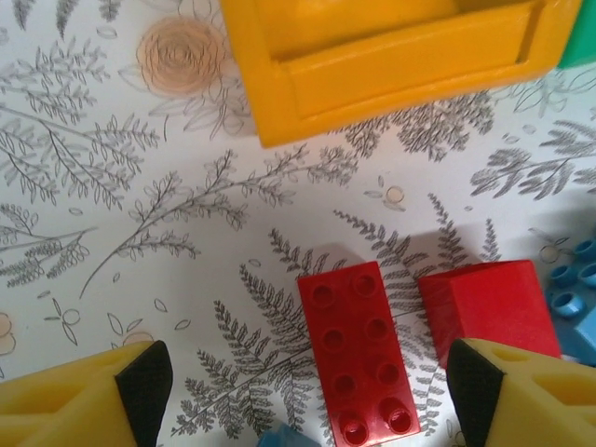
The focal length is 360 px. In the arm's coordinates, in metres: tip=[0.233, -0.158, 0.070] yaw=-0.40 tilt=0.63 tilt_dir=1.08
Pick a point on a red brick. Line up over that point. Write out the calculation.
Red brick: pixel (359, 349)
Going straight down, the gripper lands at: (298, 331)
Gap right in the picture: about 0.021 m
Gap up in the picture: about -0.004 m
Picture right, in the arm's axes = (cos(yaw), sin(yaw)) = (cos(-0.40), sin(-0.40)) = (0.921, -0.389)
Picture up, in the arm's axes = (-sin(yaw), cos(yaw)) = (0.389, 0.921)
Move = gap right * picture right + gap up * picture up = 0.021 * (0.921, -0.389) + (-0.004) * (0.389, 0.921) = (0.018, -0.012) m
Target = tip + move = (0.233, -0.158) + (0.018, -0.012) = (0.251, -0.170) m
Distance to move = sqrt(0.018^2 + (-0.012)^2) = 0.022 m
Lined up before moving (within 0.02 m)? 0.022 >= 0.02, so no
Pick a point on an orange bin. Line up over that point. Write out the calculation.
Orange bin: pixel (392, 65)
Going straight down, the gripper lands at: (298, 331)
Gap right in the picture: about 0.033 m
Gap up in the picture: about 0.094 m
Picture right, in the arm's axes = (cos(yaw), sin(yaw)) = (cos(-0.40), sin(-0.40)) = (0.921, -0.389)
Picture up, in the arm's axes = (-sin(yaw), cos(yaw)) = (0.389, 0.921)
Move = gap right * picture right + gap up * picture up = 0.033 * (0.921, -0.389) + 0.094 * (0.389, 0.921) = (0.067, 0.074) m
Target = tip + move = (0.233, -0.158) + (0.067, 0.074) = (0.300, -0.084) m
Distance to move = sqrt(0.067^2 + 0.074^2) = 0.100 m
Lined up before moving (within 0.02 m)? 0.100 >= 0.02, so no
